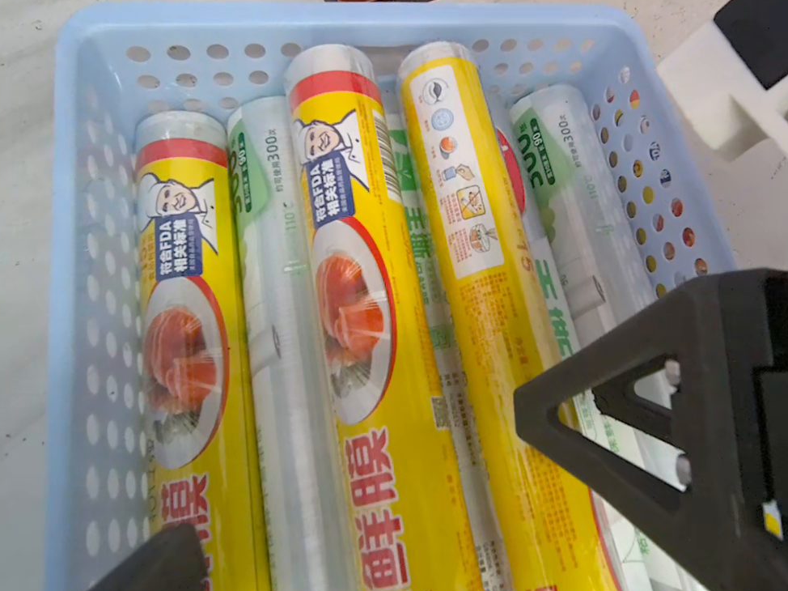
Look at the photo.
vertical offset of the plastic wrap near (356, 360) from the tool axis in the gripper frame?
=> 0.028 meters down
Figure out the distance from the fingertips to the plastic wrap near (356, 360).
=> about 0.102 meters
